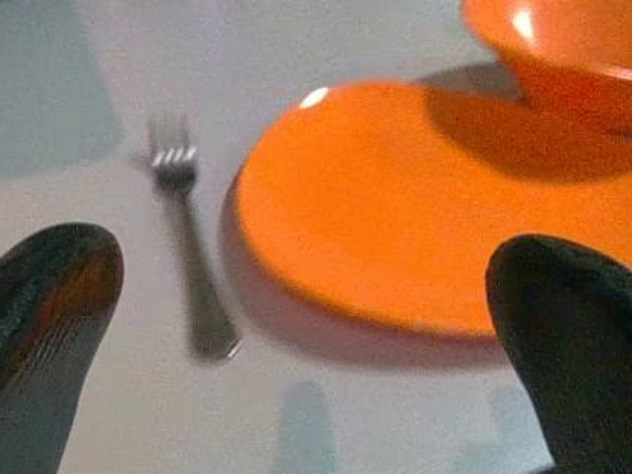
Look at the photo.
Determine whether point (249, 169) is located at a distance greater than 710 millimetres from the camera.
No
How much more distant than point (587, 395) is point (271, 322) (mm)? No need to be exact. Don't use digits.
One hundred eighty millimetres
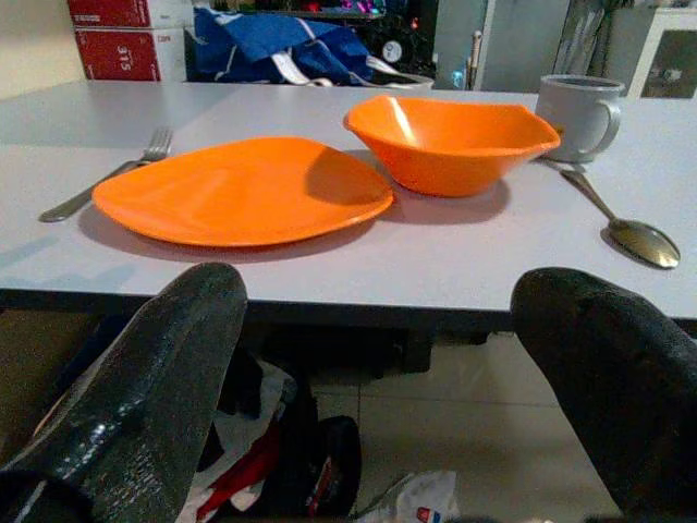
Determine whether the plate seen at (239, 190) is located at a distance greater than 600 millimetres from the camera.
No
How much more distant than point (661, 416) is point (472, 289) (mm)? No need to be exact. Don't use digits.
One hundred ninety-four millimetres
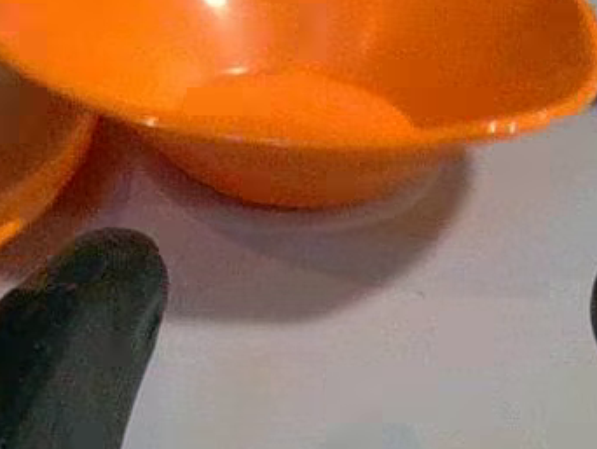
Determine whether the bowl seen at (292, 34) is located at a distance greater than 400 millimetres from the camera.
No
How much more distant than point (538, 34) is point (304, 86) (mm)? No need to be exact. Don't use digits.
Forty-three millimetres
